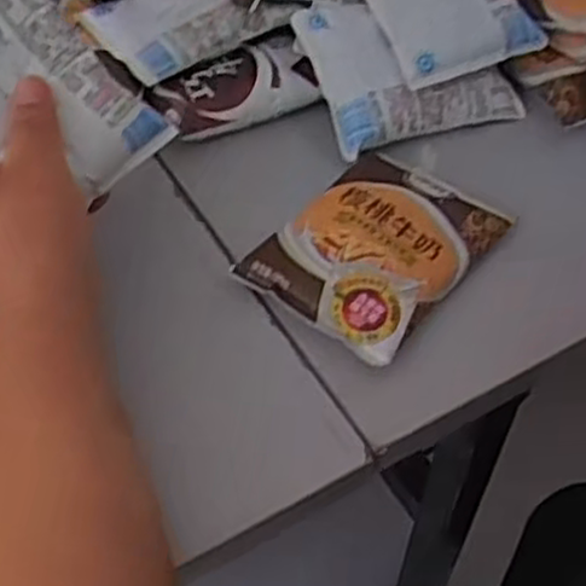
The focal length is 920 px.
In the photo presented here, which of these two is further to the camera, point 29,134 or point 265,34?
point 265,34

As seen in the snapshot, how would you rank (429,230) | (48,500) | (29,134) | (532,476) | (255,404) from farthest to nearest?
(532,476) → (255,404) → (429,230) → (29,134) → (48,500)

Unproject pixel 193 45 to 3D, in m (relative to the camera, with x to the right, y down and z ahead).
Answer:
(-0.061, -0.152, 0.558)

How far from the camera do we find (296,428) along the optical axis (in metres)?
0.721

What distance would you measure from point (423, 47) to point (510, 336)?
0.598 feet

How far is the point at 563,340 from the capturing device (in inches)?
18.91

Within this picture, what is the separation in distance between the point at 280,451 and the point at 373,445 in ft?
0.957

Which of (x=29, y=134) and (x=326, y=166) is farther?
(x=326, y=166)

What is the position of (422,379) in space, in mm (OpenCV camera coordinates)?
(64, 43, 460)

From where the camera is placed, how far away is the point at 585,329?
1.591ft

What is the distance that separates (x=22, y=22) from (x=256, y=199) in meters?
0.201

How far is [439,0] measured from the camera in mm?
555

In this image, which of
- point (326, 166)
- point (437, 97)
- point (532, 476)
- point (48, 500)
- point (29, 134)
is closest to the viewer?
point (48, 500)

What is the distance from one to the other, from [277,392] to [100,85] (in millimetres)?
310

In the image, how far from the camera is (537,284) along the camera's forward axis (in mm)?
502

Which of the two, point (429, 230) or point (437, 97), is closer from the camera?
point (429, 230)

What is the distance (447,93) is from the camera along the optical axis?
1.818 ft

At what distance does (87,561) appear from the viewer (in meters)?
0.355

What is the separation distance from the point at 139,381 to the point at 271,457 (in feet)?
0.431

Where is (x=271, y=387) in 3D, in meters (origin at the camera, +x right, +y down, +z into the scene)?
(-0.017, 0.072, 0.698)

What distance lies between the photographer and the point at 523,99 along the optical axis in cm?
57.8

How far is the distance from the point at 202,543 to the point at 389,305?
1.133 feet

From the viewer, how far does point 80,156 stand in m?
0.457
